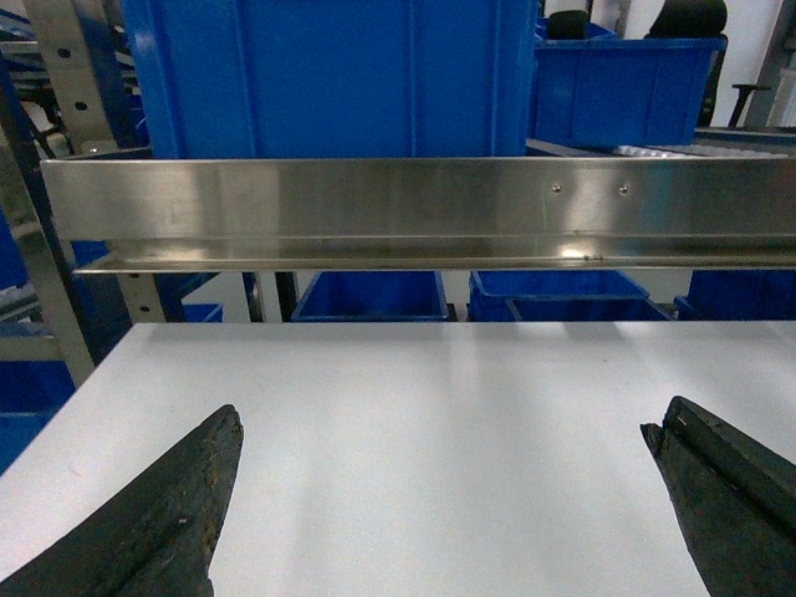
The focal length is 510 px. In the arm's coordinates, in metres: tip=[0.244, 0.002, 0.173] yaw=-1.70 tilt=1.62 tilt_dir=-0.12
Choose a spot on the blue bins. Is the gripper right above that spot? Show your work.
Blue bins: pixel (322, 74)
Spot straight below the gripper: below the image
Error right in the image ≈ -0.081 m
Error up in the image ≈ 0.371 m
Image right, in the arm's axes = (cos(yaw), sin(yaw)) = (cos(-1.70), sin(-1.70)) = (-0.129, -0.992)
Image up, in the arm's axes = (-sin(yaw), cos(yaw)) = (0.992, -0.129)
Move = error right × image right + error up × image up = -0.081 × (-0.129, -0.992) + 0.371 × (0.992, -0.129) = (0.378, 0.032) m
New position = tip + move = (0.244, 0.002) + (0.378, 0.032) = (0.622, 0.034) m
Distance to move = √(0.378² + 0.032²) = 0.379 m
Lined up (within 0.02 m)? 0.379 ≥ 0.02, so no
